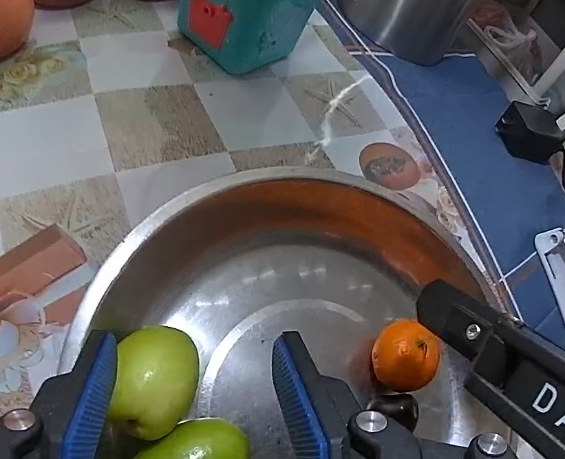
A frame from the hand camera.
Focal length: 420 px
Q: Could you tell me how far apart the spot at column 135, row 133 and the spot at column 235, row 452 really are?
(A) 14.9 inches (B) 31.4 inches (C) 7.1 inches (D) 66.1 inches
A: (C) 7.1 inches
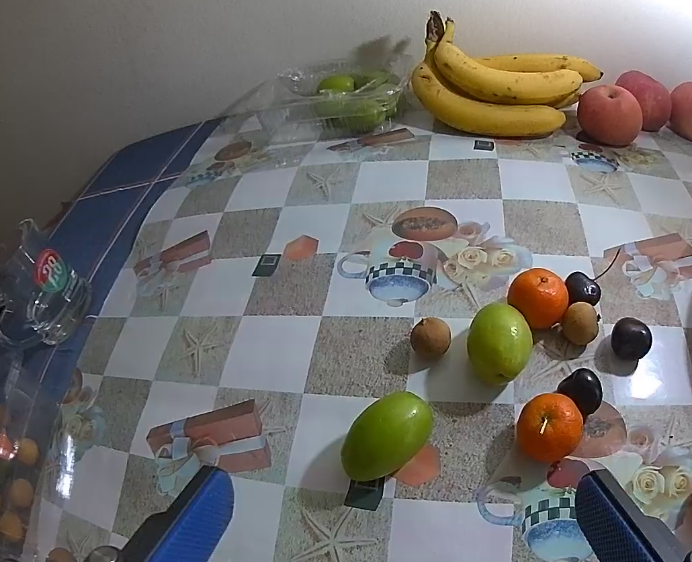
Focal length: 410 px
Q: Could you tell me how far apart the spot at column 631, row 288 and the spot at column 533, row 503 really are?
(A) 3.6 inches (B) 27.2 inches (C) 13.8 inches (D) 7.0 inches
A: (D) 7.0 inches
